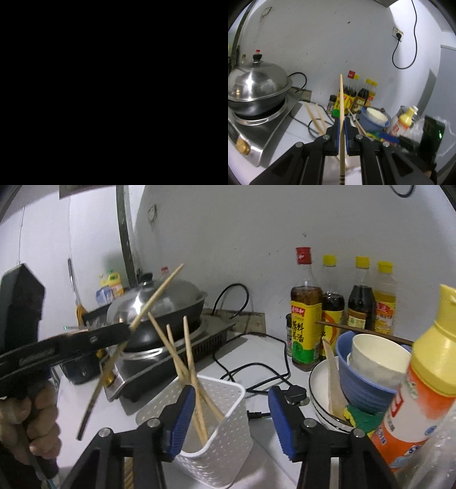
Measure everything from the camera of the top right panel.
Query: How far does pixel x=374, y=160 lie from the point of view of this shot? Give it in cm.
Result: 4.8 centimetres
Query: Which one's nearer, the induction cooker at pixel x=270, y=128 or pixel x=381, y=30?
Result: The induction cooker at pixel x=270, y=128
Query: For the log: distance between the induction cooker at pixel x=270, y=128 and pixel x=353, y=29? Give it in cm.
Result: 58.5 centimetres
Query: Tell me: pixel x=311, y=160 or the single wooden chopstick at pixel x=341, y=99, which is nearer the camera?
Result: Pixel x=311, y=160
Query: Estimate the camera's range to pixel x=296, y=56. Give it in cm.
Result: 42.3 centimetres
